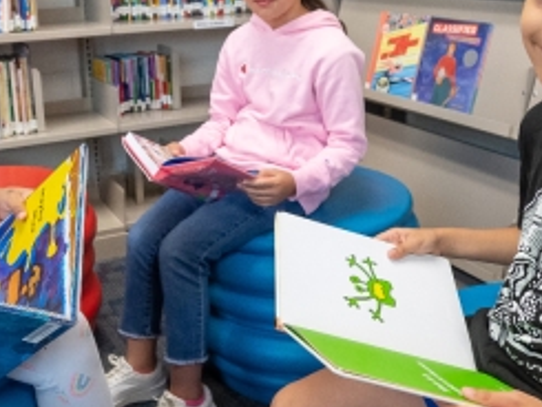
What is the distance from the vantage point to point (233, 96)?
194 centimetres

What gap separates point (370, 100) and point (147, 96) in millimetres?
869

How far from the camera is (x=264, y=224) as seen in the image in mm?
1697

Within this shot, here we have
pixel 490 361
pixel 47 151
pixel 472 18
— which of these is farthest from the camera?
pixel 47 151

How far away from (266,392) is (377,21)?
1426 millimetres

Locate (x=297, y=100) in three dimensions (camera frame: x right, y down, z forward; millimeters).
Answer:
(59, -263, 1754)

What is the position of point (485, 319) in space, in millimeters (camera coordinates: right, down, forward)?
(327, 176, 1128)

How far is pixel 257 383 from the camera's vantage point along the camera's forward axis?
1850mm

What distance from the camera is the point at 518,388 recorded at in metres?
0.98

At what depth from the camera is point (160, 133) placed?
3000 mm

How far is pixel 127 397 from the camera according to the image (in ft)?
5.99

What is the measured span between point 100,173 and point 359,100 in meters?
1.56

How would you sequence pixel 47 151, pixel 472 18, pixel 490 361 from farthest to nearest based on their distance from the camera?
pixel 47 151
pixel 472 18
pixel 490 361

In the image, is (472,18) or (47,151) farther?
(47,151)

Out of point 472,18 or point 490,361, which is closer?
point 490,361

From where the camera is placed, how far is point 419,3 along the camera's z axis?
2453 mm

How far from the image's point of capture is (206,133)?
1.96 m

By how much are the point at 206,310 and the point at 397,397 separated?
713 mm

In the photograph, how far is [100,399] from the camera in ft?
3.98

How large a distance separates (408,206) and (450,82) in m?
0.61

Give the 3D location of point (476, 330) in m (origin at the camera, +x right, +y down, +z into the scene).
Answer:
(0.31, 0.19, 1.12)

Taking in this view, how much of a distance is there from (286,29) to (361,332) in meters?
1.10
